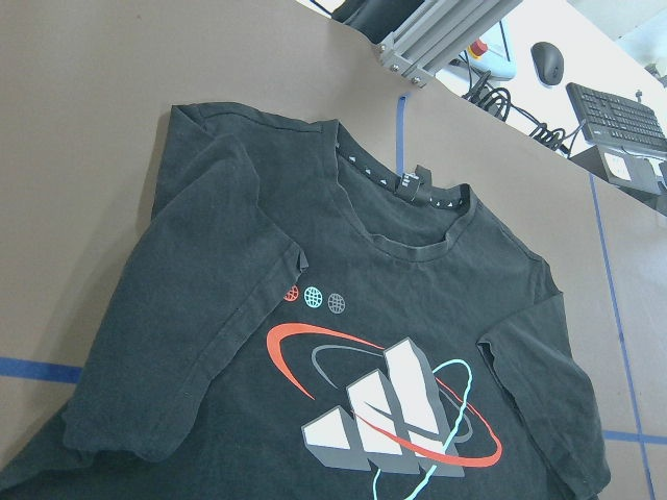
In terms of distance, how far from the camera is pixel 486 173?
60.7 centimetres

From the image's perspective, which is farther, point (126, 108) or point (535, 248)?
point (535, 248)

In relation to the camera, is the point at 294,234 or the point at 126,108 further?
the point at 294,234

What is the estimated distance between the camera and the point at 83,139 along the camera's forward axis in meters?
0.337

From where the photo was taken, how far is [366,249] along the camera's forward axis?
44.4 cm

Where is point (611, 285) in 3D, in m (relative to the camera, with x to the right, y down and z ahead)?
(0.398, 0.047, 0.695)

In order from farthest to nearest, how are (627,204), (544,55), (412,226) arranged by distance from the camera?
(544,55) > (627,204) > (412,226)

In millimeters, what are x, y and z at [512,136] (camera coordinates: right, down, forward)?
(246, -160, 670)

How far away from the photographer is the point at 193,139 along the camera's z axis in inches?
14.71

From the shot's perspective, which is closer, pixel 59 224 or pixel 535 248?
pixel 59 224

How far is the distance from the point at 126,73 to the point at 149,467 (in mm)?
284

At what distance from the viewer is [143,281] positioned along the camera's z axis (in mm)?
298

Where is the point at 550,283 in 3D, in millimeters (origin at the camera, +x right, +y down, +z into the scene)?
(267, 38, 596)

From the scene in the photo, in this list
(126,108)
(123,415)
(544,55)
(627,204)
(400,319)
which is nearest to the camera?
(123,415)

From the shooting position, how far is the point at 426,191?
50.9 cm

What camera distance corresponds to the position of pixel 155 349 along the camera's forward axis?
11.60 inches

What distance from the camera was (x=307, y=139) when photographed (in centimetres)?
44.5

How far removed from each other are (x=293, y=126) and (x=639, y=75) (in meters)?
1.394

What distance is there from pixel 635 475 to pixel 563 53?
939mm

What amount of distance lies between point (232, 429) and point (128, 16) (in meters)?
0.331

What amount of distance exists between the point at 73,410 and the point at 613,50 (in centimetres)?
156.5

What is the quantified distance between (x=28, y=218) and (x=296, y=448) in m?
0.236

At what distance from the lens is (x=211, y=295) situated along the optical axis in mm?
335
